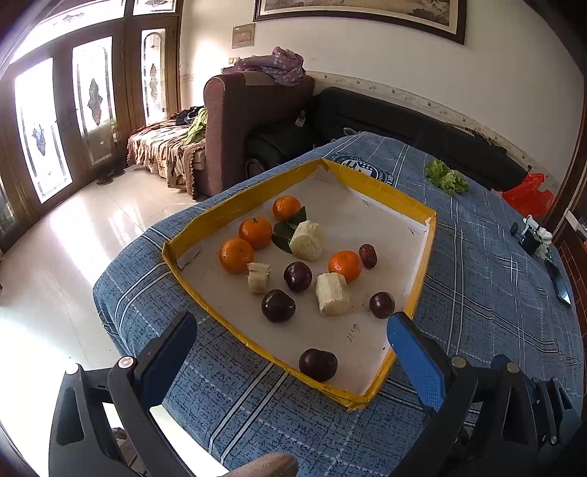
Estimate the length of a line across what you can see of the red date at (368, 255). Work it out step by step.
Physical span ≈ 3.0 cm
Edge pixels: (363, 244), (373, 267)
Apparent span = √((373 - 363)² + (267 - 244)²) = 25 px
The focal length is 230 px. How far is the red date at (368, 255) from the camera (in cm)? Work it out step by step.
Distance from the camera = focal length · physical span / apparent span = 230 · 3.0 / 25 = 27.6 cm
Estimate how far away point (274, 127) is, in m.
1.383
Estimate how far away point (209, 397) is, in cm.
13.4
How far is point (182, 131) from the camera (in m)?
1.711
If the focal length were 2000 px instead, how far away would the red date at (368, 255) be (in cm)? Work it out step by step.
Distance from the camera = focal length · physical span / apparent span = 2000 · 3.0 / 25 = 240.0 cm
